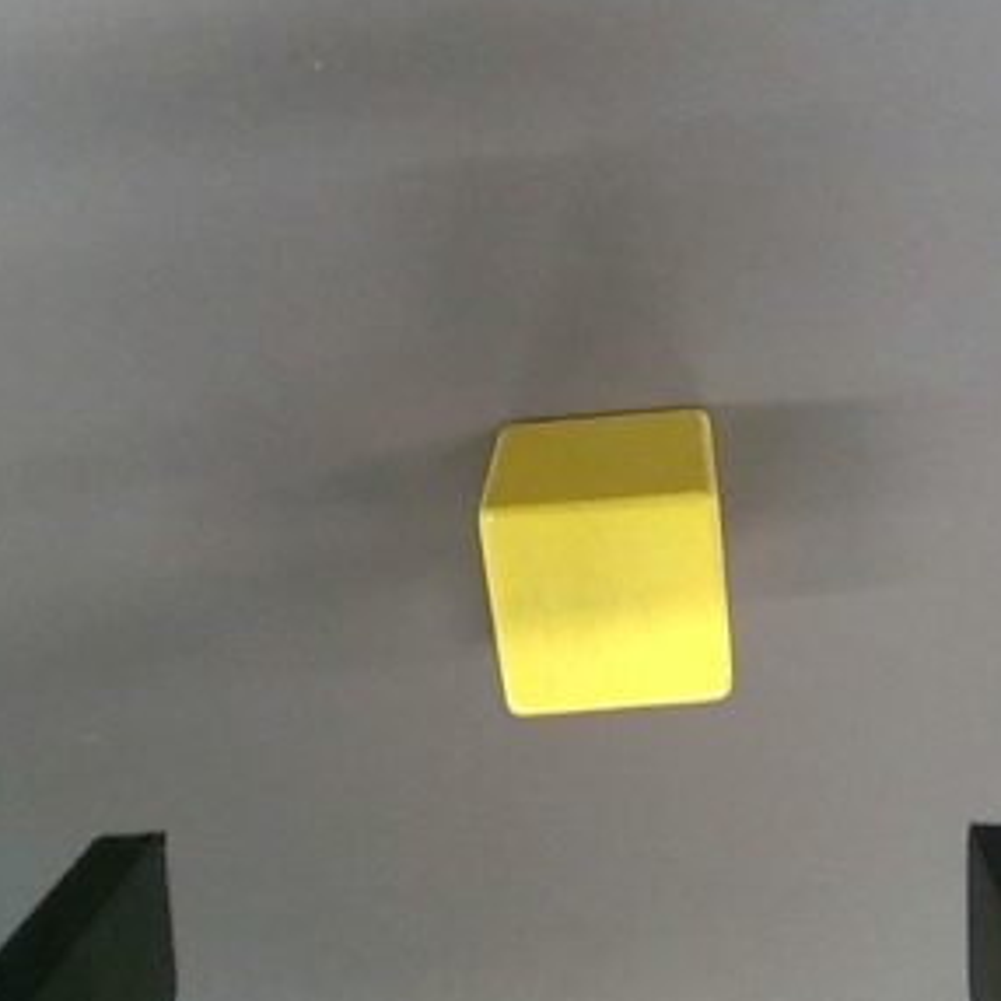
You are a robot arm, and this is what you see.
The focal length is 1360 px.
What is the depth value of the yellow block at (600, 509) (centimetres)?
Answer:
27.8 cm.
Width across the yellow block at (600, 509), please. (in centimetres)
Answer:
Looks like 4.9 cm.
